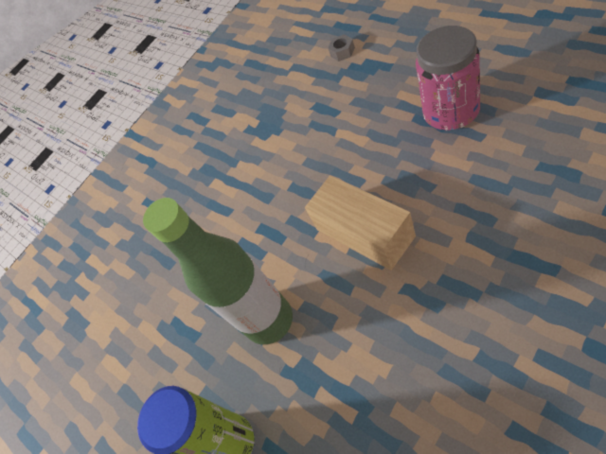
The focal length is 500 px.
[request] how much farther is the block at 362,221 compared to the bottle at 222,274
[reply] 10.5 centimeters
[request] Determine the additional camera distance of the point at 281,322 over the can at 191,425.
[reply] 14.0 centimeters
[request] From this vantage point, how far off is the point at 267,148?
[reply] 69.4 centimeters
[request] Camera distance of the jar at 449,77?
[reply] 54.4 centimeters
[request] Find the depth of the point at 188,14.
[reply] 237.2 centimeters
